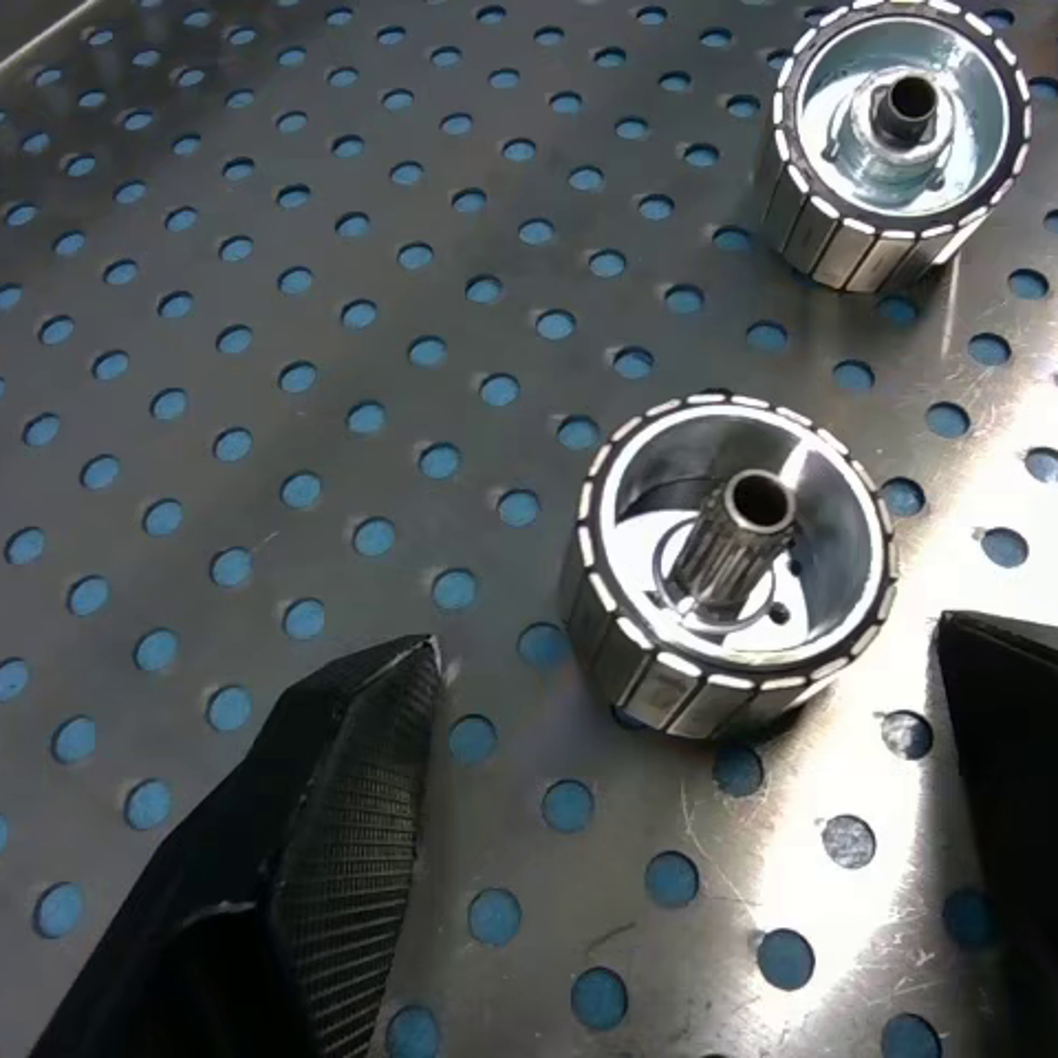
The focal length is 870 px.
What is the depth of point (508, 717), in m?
0.107
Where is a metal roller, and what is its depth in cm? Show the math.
Position in the image: (898, 137)
Edge pixels: (763, 145), (1028, 145)
Span in pixels = 1028 - 763 = 265 px
Physical span ≈ 3.7 cm
Distance = focal length × physical span / span in pixels = 870 × 3.7 / 265 = 12.1 cm
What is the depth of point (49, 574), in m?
0.121
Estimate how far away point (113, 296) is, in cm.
14.3
